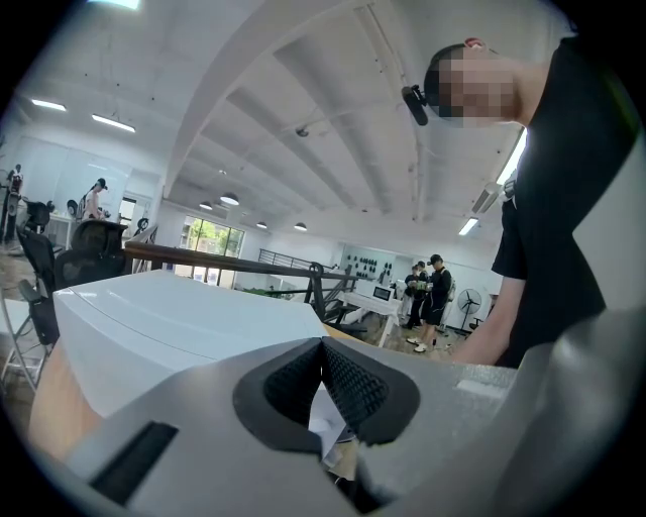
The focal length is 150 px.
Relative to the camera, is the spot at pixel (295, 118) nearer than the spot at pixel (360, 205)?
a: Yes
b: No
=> a
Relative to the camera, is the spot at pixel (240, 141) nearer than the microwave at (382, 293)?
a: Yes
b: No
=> b
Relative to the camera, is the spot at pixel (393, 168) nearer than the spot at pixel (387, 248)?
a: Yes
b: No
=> a
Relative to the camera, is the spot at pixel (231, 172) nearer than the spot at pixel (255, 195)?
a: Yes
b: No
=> a
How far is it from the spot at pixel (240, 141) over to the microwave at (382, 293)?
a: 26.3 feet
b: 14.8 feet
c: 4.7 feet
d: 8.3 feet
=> b
